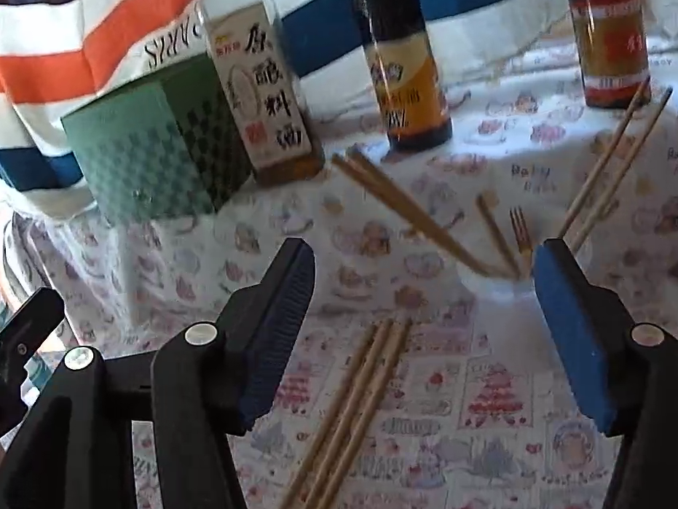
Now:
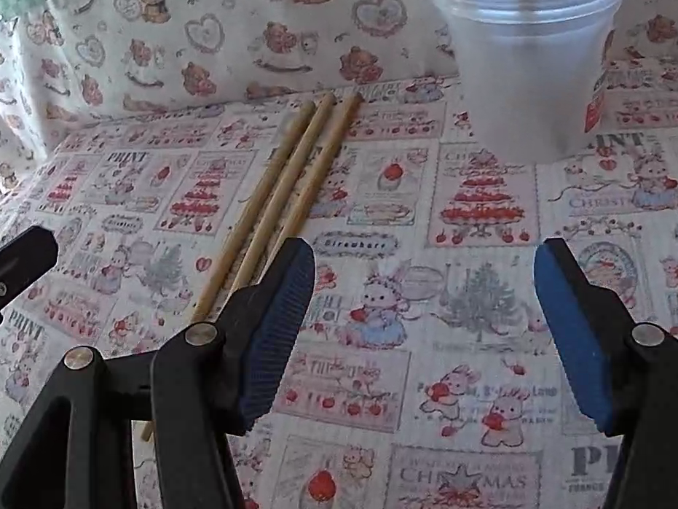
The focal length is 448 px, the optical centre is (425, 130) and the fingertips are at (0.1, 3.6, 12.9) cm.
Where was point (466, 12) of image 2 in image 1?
[481, 292]
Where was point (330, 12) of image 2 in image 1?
[387, 262]
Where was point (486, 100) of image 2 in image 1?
[497, 335]
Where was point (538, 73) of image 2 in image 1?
[529, 322]
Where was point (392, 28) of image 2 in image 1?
[432, 273]
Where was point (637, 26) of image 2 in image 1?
[615, 258]
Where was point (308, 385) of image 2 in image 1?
out of view
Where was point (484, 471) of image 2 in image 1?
out of view
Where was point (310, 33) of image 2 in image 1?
[372, 275]
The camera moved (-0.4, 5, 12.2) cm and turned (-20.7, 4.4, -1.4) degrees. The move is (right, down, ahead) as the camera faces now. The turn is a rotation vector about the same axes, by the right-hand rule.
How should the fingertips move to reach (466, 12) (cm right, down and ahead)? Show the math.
Match in image 1: (481, 292)
Lens distortion: too large to triangulate
Depth by eye ≈ 18.1 cm
Right of the camera = (x - centre x) * depth / focal length = (466 - 425) * 18.1 / 448 = 1.7 cm
Down from the camera = (y - centre y) * depth / focal length = (12 - 130) * 18.1 / 448 = -4.8 cm
From the fingertips = (right, down, depth) - fingertips = (1.7, -4.8, 18.1) - (0.1, 3.6, 12.9) = (1.6, -8.4, 5.2) cm
If I closed now, would that point be between the fingertips? no
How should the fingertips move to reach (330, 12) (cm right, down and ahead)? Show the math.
Match in image 1: (387, 262)
Lens distortion: too large to triangulate
Depth by eye ≈ 28.0 cm
Right of the camera ≈ -6.2 cm
Down from the camera ≈ -7.6 cm
From the fingertips = (right, down, depth) - fingertips = (-6.2, -7.6, 28.0) - (0.1, 3.6, 12.9) = (-6.3, -11.2, 15.1) cm
If I closed now, would that point be between the fingertips? no
